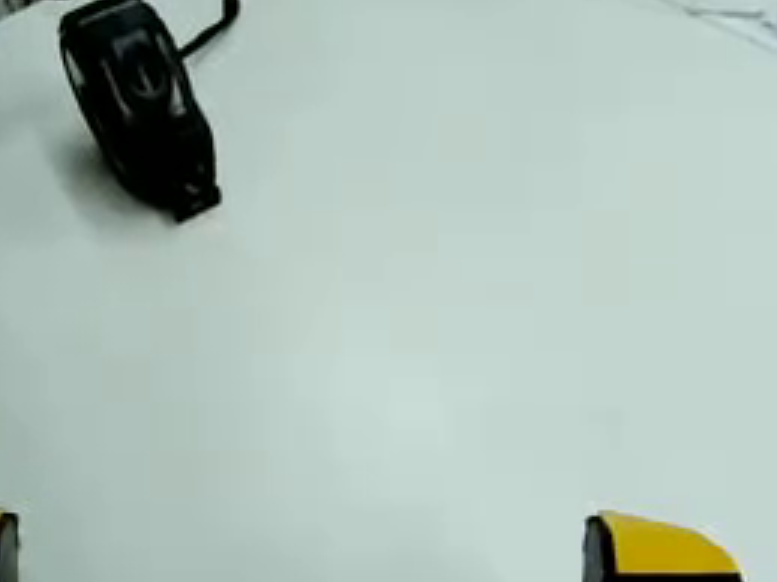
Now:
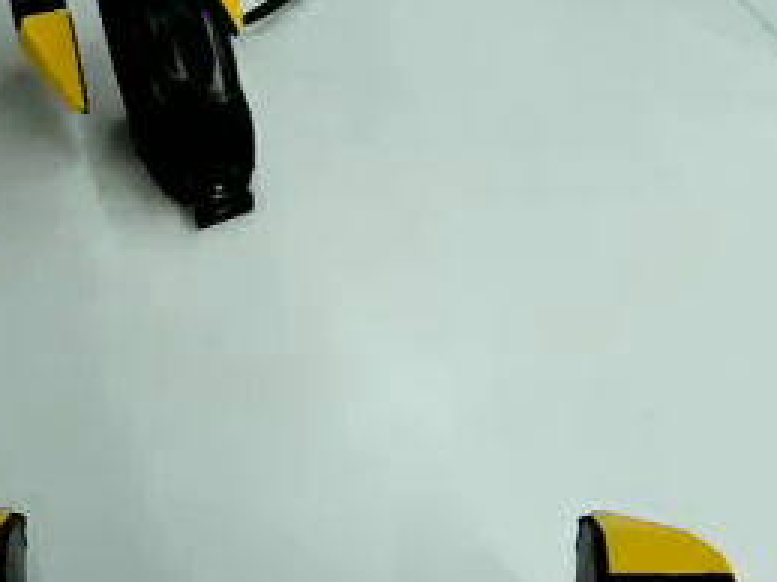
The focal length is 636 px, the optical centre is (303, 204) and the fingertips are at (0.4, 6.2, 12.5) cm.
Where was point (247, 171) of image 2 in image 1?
[211, 169]
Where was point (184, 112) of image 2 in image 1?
[147, 126]
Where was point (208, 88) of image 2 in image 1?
[169, 102]
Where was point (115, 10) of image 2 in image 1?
[82, 46]
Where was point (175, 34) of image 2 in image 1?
[138, 57]
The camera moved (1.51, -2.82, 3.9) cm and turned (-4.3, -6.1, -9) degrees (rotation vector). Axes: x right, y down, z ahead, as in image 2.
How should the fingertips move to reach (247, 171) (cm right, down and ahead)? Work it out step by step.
In image 1: (211, 169)
Lens distortion: small
Without the rotation = (211, 169) rotated by (4.3, 6.1, 9) degrees = (289, 113)
Disparity in y = 113 - 171 = -58 px
Pixels from centre = 113 - 204 = -91 px
Depth = (focal length × move down - pixels from centre × move ahead) / disparity = (636 × (-2.82) - (-91) × 3.9) / (-58) = (-1793.52 - (-354.9)) / (-58) = -1438.62 / (-58) = 24.8 cm
Right of the camera = (x - centre x) × depth / focal length = (247 - 303) × 24.8 / 636 = -2.2 cm
Down from the camera = (y - centre y) × depth / focal length = (171 - 204) × 24.8 / 636 = -1.3 cm
From the fingertips = (right, down, depth) - fingertips = (-2.2, -1.3, 24.8) - (0.4, 6.2, 12.5) = (-2.6, -7.5, 12.3) cm
Between the fingers? no
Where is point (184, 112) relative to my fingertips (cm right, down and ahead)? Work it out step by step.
In image 1: (147, 126)
Lens distortion: small
Without the rotation = (147, 126) rotated by (4.3, 6.1, 9) degrees = (233, 61)
Disparity in y = 61 - 112 = -51 px
Pixels from centre = 61 - 204 = -143 px
Depth = (focal length × move down - pixels from centre × move ahead) / disparity = (636 × (-2.82) - (-143) × 3.9) / (-51) = (-1793.52 - (-557.7)) / (-51) = -1235.82 / (-51) = 24.2 cm
Right of the camera = (x - centre x) × depth / focal length = (184 - 303) × 24.2 / 636 = -4.5 cm
Down from the camera = (y - centre y) × depth / focal length = (112 - 204) × 24.2 / 636 = -3.5 cm
From the fingertips = (right, down, depth) - fingertips = (-4.5, -3.5, 24.2) - (0.4, 6.2, 12.5) = (-4.9, -9.7, 11.7) cm
Between the fingers? no
